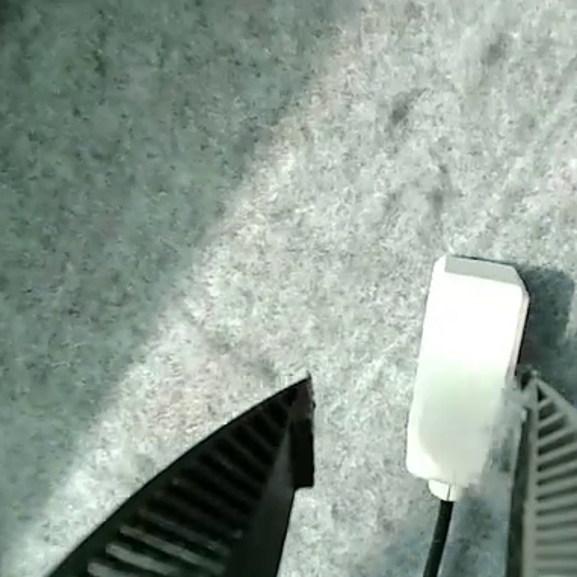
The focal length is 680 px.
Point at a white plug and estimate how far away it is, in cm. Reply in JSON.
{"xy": [476, 307], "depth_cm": 14.8}
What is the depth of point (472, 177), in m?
0.17
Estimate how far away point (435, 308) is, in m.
0.15
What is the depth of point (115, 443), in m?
0.19
